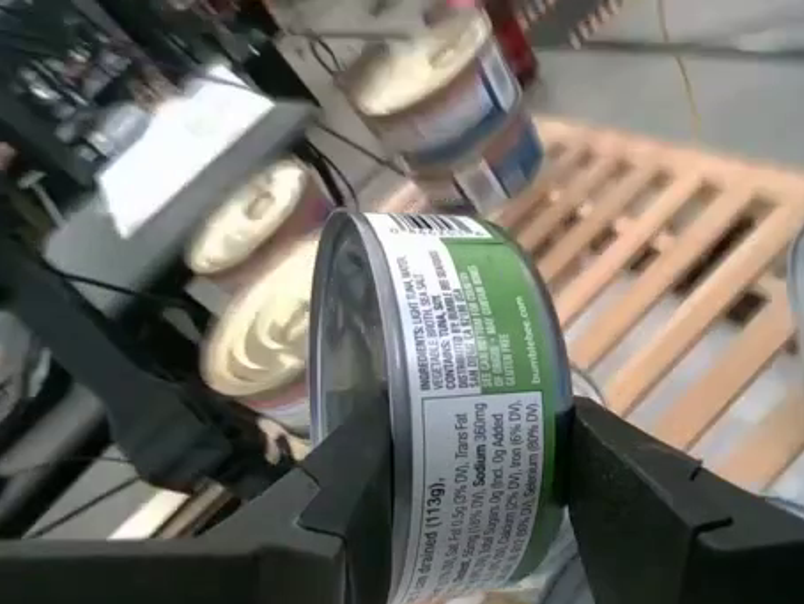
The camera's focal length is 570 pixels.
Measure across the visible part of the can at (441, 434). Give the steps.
Physical size ≈ 7.2 cm
Opposite edges: (441, 216), (441, 597)
Size in pixels = 597 - 216 = 381 px
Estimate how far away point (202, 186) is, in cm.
77.0
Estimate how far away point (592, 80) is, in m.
2.399
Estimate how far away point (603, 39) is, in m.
2.530
